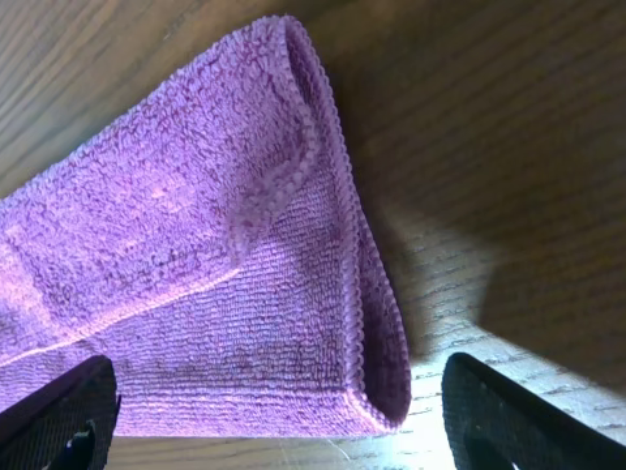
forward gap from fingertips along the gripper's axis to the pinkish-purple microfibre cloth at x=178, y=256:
5.5 cm
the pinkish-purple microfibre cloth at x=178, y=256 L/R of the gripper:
left
